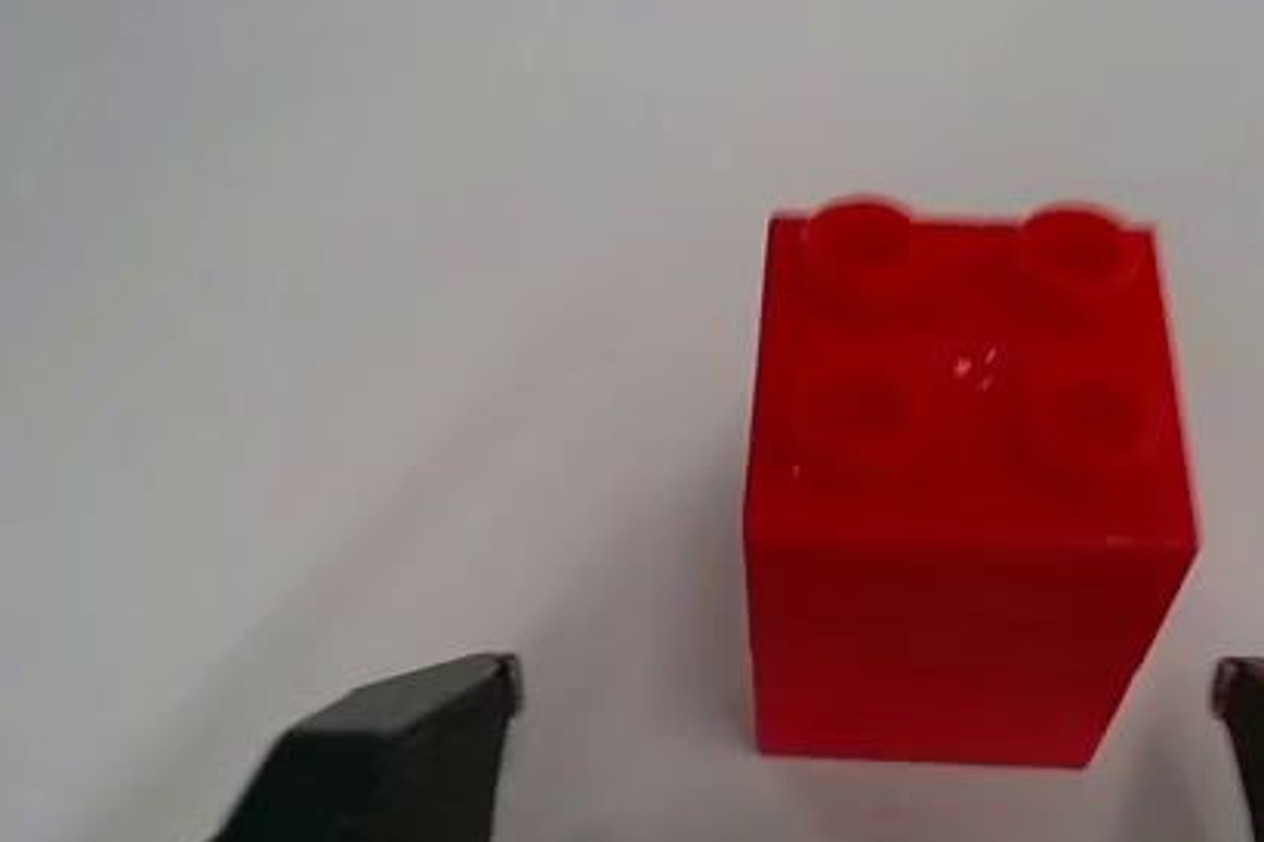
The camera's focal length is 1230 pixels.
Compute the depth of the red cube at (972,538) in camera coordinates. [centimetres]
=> 8.8 centimetres
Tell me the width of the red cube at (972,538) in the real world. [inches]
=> 1.3 inches
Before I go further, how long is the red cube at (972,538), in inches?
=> 1.9 inches
